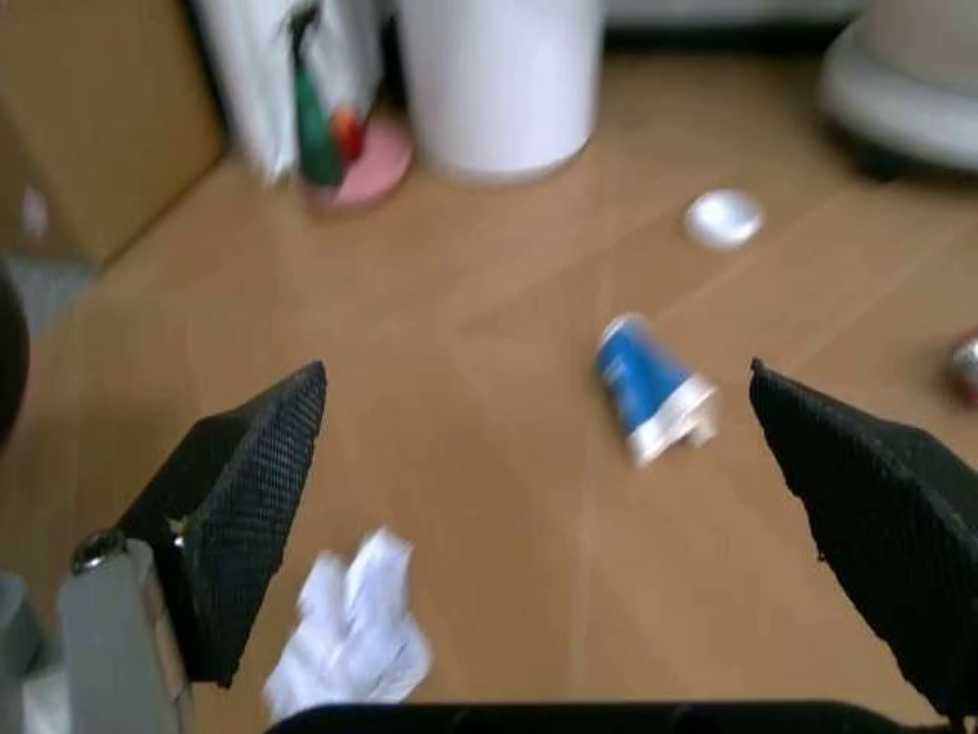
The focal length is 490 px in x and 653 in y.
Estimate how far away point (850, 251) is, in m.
0.658
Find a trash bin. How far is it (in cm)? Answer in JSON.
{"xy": [500, 72], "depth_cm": 75.2}
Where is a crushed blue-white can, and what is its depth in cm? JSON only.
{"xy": [667, 404], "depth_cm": 47.4}
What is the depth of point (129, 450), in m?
0.562
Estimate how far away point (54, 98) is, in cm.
69.1
